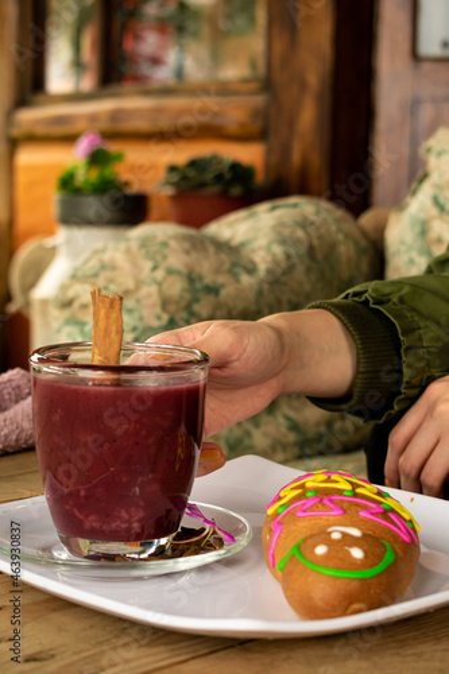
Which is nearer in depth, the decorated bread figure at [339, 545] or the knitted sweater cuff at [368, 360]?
decorated bread figure
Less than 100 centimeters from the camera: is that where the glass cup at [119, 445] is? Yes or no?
yes
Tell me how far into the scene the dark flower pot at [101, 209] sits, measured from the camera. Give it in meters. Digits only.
1.972
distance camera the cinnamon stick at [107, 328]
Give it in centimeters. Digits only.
58.4
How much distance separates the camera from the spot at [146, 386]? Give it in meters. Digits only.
0.570
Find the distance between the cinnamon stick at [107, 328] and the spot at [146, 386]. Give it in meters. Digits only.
0.034
